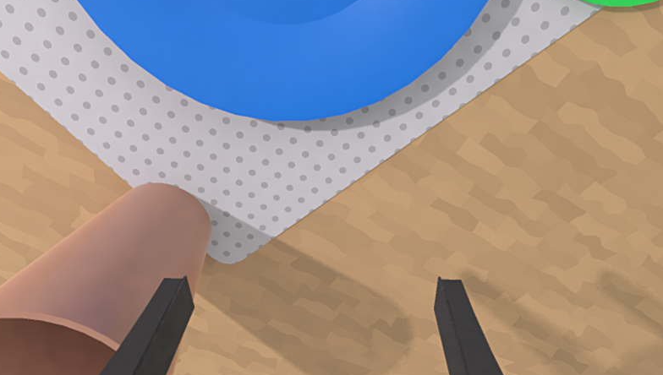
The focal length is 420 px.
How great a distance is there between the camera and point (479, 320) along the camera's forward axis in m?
0.273

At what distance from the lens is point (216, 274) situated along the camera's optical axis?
257 millimetres

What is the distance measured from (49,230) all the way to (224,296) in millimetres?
108

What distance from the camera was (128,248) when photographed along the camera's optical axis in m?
0.166

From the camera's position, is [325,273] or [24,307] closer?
[24,307]

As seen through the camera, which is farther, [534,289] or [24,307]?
[534,289]

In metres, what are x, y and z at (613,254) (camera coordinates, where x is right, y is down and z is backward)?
(0.169, 0.040, -0.249)

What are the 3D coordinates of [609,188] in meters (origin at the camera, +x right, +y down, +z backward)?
(0.153, 0.001, -0.229)

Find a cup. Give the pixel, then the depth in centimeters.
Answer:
(88, 294), 13.7 centimeters

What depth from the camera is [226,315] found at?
0.272 metres

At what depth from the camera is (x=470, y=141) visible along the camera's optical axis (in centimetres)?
21.7

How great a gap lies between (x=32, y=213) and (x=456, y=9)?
0.247 m

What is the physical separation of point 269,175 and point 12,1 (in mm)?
138

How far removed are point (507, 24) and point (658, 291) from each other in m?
0.202

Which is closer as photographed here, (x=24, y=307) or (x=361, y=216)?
(x=24, y=307)

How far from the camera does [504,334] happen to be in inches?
10.98

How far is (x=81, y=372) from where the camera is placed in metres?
0.183

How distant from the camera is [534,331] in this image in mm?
278
